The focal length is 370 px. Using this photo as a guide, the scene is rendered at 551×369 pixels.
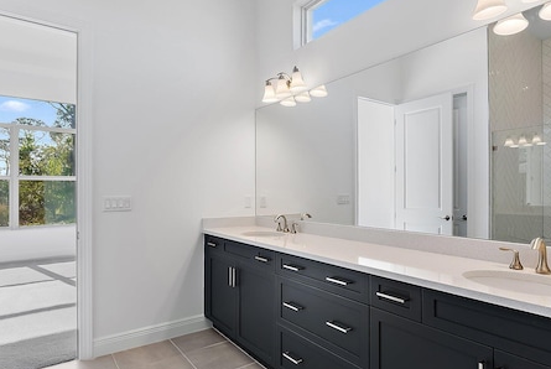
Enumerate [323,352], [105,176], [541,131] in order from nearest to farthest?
[541,131], [323,352], [105,176]

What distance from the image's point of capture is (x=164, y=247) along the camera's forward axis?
2.98 meters

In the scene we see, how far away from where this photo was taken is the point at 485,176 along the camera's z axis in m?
1.79

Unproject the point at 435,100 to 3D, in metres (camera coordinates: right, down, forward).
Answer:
(0.89, -0.46, 2.03)

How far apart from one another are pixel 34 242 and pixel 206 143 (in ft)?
15.6

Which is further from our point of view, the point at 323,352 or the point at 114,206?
the point at 114,206

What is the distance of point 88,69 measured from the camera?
8.82 feet

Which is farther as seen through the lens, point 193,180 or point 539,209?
point 193,180

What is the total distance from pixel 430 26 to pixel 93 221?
8.27 ft

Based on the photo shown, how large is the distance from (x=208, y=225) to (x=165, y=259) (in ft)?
1.45

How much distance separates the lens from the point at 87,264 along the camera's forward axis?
2658 millimetres

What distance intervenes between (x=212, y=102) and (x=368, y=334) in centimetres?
234

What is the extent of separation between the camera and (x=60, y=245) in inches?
256

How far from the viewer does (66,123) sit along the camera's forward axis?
654cm

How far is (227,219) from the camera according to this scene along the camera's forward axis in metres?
3.29

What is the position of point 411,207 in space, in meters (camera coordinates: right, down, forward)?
(0.80, 0.14, 2.14)

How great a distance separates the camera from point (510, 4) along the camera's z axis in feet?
5.61

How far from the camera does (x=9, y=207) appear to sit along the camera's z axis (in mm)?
6075

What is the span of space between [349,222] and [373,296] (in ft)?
3.20

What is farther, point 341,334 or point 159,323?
point 159,323

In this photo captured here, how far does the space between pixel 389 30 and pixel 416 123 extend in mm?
626

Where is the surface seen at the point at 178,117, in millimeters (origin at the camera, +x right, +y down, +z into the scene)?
(-783, -547, 3071)

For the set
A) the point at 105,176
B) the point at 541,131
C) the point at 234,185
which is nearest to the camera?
the point at 541,131
